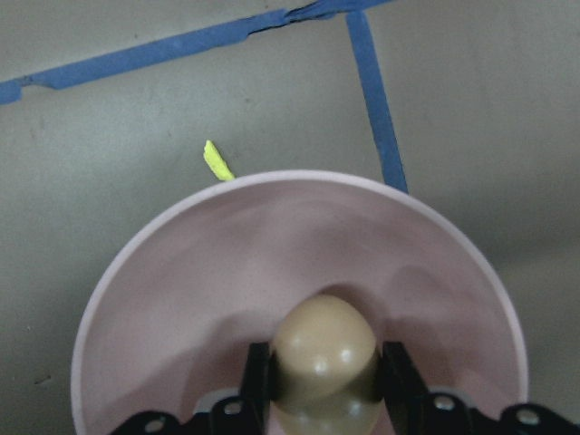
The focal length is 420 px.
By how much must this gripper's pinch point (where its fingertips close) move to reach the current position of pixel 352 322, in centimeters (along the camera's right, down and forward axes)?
(0.9, -2.0, -0.7)

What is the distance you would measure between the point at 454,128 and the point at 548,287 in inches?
3.51

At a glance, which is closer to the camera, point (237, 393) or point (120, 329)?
point (237, 393)

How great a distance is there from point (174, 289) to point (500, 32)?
18.2 centimetres

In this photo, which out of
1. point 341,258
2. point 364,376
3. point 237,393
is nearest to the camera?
point 237,393

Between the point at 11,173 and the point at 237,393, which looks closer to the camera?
the point at 237,393

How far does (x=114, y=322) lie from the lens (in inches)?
5.75

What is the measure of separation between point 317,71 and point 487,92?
0.079 meters

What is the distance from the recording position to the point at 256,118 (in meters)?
0.191

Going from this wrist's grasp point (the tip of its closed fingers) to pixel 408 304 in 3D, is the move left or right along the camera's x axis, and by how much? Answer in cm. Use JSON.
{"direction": "right", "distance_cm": 3.7}

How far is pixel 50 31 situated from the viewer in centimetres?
18.1

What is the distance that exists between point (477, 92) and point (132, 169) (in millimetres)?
161

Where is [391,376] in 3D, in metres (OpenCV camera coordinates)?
(0.032, 0.052, 0.136)

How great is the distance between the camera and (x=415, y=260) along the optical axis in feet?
0.546

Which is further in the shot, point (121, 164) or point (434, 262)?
point (121, 164)

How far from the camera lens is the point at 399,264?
17.1cm

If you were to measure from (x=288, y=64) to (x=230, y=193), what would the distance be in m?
0.071

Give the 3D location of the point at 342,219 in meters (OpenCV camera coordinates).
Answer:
(0.019, 0.001, 0.167)

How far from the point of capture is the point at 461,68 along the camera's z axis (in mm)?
191

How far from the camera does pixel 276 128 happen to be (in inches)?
7.57

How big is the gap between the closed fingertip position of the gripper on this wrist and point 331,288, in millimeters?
36

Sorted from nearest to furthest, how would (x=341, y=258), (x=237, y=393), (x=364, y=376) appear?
(x=237, y=393)
(x=364, y=376)
(x=341, y=258)

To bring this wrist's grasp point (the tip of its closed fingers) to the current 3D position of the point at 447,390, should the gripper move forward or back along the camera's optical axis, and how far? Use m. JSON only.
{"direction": "back", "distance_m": 0.043}

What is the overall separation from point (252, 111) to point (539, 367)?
185 mm

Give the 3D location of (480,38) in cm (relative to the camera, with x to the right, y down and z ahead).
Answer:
(8.5, -8.1, 19.0)

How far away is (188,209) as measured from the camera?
150 millimetres

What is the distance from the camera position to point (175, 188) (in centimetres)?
19.5
